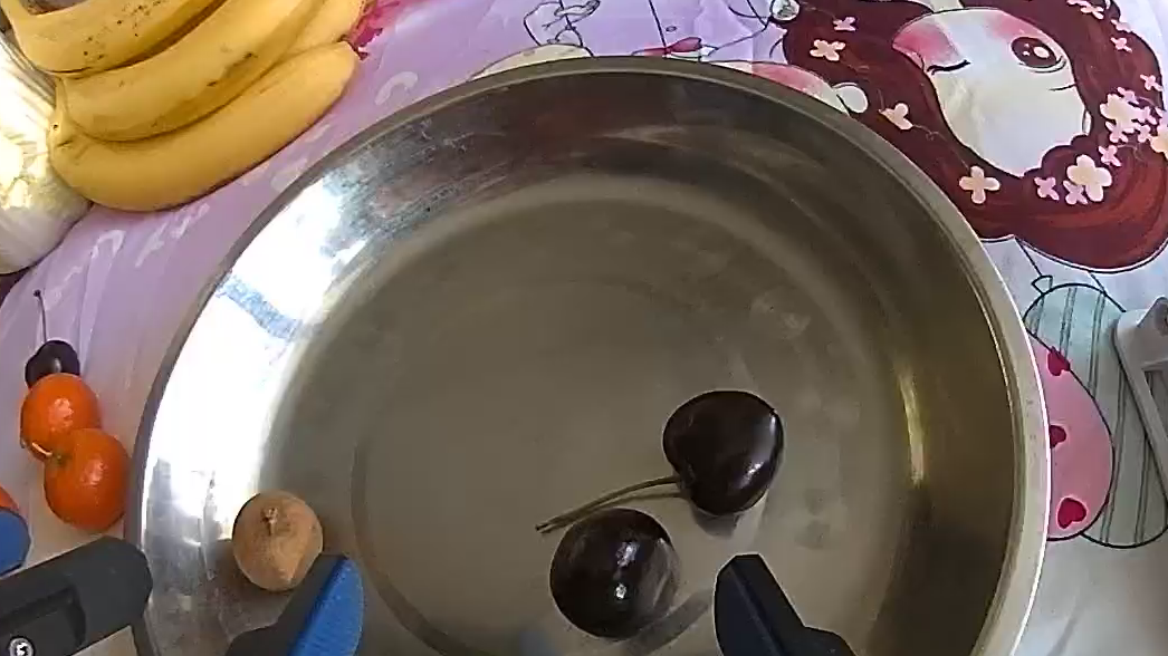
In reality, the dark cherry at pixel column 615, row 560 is 3 cm wide.
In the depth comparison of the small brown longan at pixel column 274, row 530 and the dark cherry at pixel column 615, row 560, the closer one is the dark cherry.
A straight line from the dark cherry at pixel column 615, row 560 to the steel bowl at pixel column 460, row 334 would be 9 cm long.
